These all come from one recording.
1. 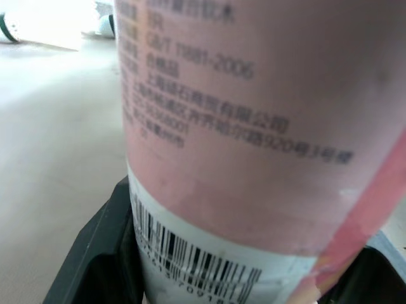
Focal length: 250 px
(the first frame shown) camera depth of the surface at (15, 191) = 0.114 meters
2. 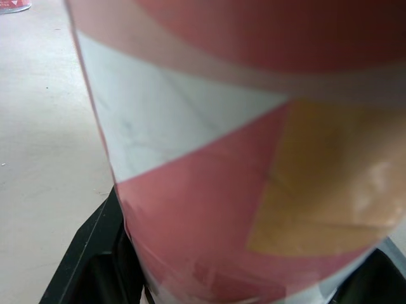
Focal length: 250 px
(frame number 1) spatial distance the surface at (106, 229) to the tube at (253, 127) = 0.044 meters
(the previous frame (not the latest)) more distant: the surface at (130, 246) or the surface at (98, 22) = the surface at (98, 22)
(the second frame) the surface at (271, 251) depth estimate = 0.061 meters
